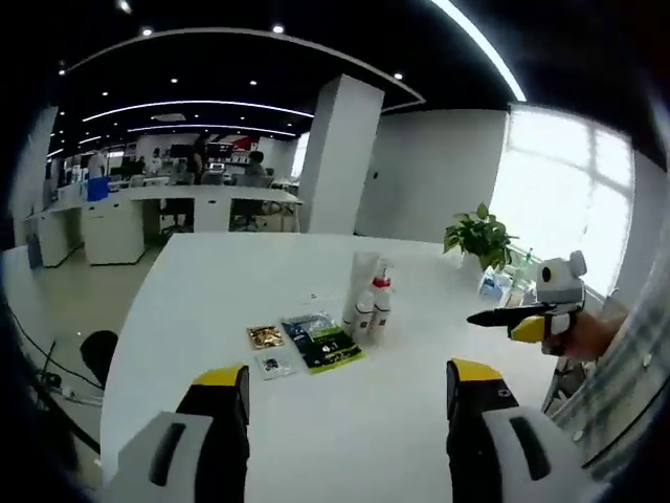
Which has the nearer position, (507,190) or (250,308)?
(250,308)

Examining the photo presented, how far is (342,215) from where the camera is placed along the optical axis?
294.8 centimetres

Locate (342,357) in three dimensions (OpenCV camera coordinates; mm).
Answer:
(-3, 172, 388)

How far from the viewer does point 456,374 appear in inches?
3.49

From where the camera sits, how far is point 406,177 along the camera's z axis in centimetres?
300.2

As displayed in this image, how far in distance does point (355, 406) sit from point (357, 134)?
2.916 m

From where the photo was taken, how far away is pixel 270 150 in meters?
5.177

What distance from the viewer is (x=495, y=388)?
70 mm

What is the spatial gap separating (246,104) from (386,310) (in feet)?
16.409

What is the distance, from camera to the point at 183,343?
31.1 centimetres

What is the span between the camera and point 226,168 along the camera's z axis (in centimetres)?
382.4

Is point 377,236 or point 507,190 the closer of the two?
point 507,190

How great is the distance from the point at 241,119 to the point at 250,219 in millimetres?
3702

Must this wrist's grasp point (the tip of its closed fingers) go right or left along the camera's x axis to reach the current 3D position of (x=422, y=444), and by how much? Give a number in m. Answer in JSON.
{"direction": "right", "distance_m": 0.117}

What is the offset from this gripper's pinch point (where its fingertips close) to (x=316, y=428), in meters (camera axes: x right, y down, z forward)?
(-0.036, 0.175, 0.122)

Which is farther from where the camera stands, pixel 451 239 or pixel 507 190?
pixel 507 190

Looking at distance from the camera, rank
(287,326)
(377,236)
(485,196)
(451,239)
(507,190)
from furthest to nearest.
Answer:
1. (377,236)
2. (485,196)
3. (507,190)
4. (451,239)
5. (287,326)

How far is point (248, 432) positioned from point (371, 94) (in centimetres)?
327.3

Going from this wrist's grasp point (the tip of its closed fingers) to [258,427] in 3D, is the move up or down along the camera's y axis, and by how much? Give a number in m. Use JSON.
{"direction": "down", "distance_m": 0.167}

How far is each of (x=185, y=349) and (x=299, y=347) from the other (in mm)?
220

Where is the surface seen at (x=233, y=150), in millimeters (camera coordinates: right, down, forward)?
(-2314, -2406, 3749)

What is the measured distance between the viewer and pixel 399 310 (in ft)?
1.954

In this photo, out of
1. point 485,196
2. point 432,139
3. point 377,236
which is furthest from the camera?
point 377,236

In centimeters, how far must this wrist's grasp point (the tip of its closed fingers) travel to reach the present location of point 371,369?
29.4

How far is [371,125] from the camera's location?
8.217 feet

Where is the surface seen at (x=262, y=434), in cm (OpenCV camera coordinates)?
(-10.9, 22.3, 21.5)

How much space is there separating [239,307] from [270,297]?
3.65 inches
